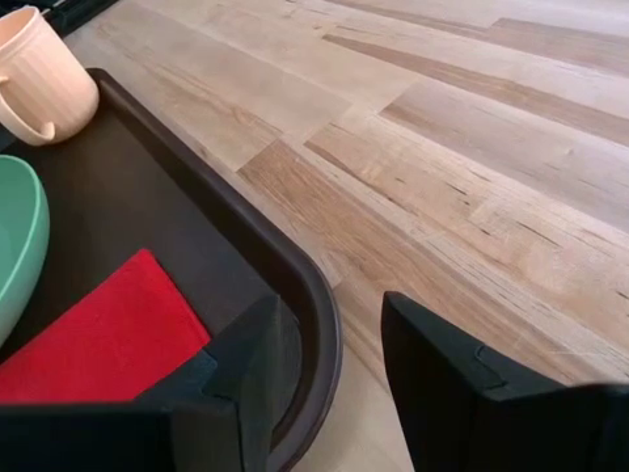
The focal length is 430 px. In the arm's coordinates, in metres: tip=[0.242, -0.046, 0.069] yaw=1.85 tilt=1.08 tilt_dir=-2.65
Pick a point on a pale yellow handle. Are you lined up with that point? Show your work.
Pale yellow handle: at (37, 138)
Where the gripper would land if it went straight down: (393, 402)
Gap right in the image ≈ -0.253 m
Gap up in the image ≈ 0.234 m
Image right, in the arm's axes = (cos(yaw), sin(yaw)) = (cos(1.85), sin(1.85)) = (-0.276, 0.961)
Image up, in the arm's axes = (-sin(yaw), cos(yaw)) = (-0.961, -0.276)
Move = gap right × image right + gap up × image up = -0.253 × (-0.276, 0.961) + 0.234 × (-0.961, -0.276) = (-0.155, -0.308) m
New position = tip + move = (0.242, -0.046) + (-0.155, -0.308) = (0.087, -0.354) m
Distance to move = √((-0.155)² + (-0.308)²) = 0.345 m
Lined up (within 0.02 m)? 0.345 ≥ 0.02, so no
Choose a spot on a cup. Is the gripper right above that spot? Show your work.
Cup: at (13, 64)
Where the gripper would land if it went straight down: (393, 402)
Gap right in the image ≈ -0.235 m
Gap up in the image ≈ 0.256 m
Image right, in the arm's axes = (cos(yaw), sin(yaw)) = (cos(1.85), sin(1.85)) = (-0.276, 0.961)
Image up, in the arm's axes = (-sin(yaw), cos(yaw)) = (-0.961, -0.276)
Move = gap right × image right + gap up × image up = -0.235 × (-0.276, 0.961) + 0.256 × (-0.961, -0.276) = (-0.181, -0.296) m
New position = tip + move = (0.242, -0.046) + (-0.181, -0.296) = (0.061, -0.342) m
Distance to move = √((-0.181)² + (-0.296)²) = 0.347 m
Lined up (within 0.02 m)? 0.347 ≥ 0.02, so no
